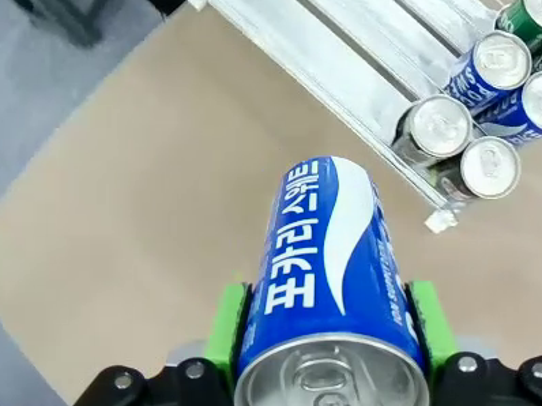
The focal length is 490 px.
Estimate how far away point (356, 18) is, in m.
0.526
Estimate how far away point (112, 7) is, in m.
1.446
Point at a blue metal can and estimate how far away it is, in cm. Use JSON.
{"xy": [497, 64], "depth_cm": 38.5}
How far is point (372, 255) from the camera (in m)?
0.139
